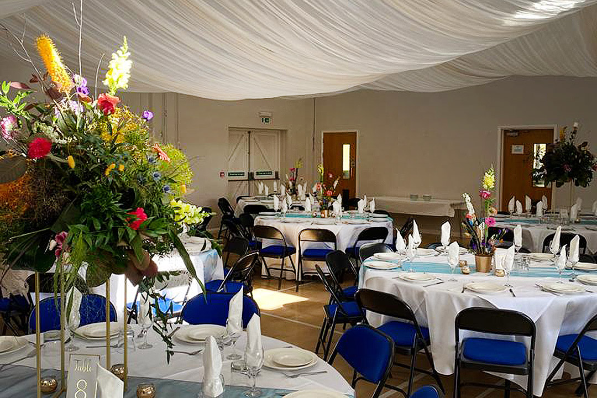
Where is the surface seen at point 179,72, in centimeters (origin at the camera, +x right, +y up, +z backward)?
(-119, 127, -591)

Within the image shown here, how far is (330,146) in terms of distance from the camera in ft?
50.2

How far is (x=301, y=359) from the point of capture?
9.27 ft

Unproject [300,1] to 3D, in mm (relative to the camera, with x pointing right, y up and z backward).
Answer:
(13, 1357, -4035)

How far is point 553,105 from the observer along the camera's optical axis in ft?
38.4

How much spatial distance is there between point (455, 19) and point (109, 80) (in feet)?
10.2

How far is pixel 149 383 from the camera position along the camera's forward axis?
2553 mm

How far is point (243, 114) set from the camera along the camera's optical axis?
13969 mm

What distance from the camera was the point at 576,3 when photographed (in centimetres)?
459

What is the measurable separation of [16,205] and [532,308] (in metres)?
3.43

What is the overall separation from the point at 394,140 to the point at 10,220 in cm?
1238

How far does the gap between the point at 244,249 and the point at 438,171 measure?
7867 mm

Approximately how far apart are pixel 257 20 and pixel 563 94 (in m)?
9.08

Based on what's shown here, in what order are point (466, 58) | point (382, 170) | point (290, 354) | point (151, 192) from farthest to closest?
1. point (382, 170)
2. point (466, 58)
3. point (290, 354)
4. point (151, 192)

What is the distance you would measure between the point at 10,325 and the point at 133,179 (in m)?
3.31

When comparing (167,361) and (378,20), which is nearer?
(167,361)

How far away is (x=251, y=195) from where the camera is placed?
14.3m

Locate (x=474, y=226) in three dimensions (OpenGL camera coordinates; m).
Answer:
(1.45, -0.23, -4.87)

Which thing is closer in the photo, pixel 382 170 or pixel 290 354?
pixel 290 354

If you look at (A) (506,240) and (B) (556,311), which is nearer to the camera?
(B) (556,311)

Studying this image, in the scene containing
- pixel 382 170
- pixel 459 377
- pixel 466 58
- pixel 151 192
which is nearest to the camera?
pixel 151 192

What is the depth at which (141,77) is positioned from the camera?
6.14 m

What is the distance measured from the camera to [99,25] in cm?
465
